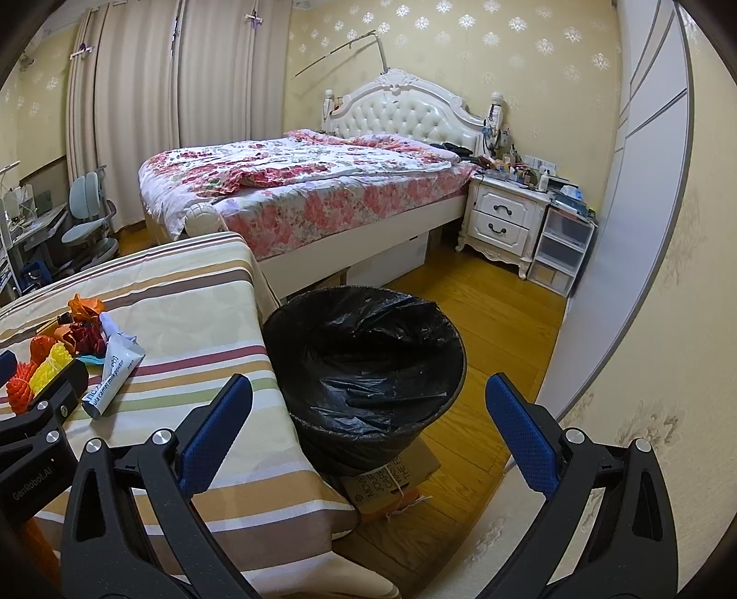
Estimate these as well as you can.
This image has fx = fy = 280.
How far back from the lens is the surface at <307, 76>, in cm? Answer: Approx. 259.1 centimeters
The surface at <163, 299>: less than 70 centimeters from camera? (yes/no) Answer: Yes
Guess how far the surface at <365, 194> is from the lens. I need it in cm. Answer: Approx. 103.6 centimeters
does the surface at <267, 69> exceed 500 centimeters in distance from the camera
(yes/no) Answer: No
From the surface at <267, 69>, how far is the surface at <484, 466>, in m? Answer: Approx. 3.787 meters
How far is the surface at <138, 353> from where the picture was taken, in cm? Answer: Approx. 21.0 centimeters
